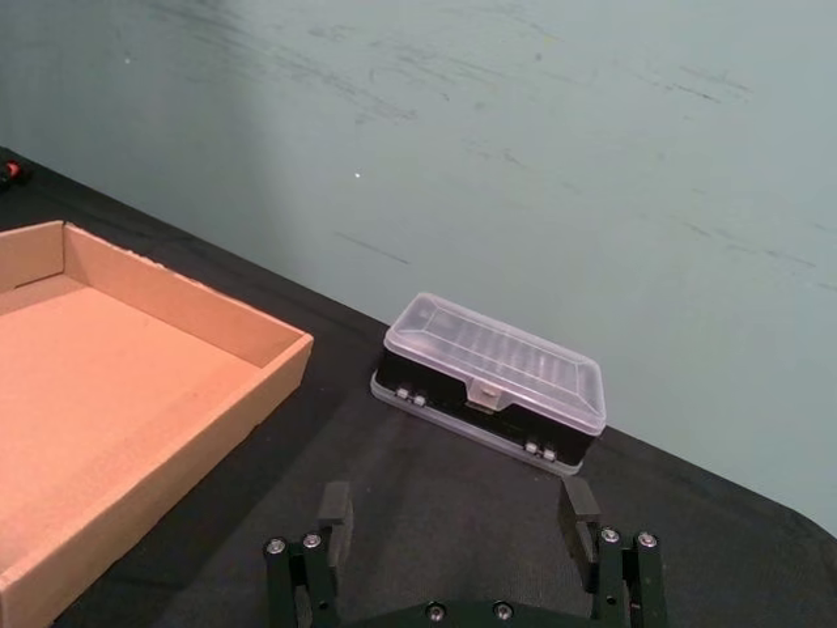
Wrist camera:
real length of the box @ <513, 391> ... 15.3 cm
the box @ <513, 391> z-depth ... 33.3 cm
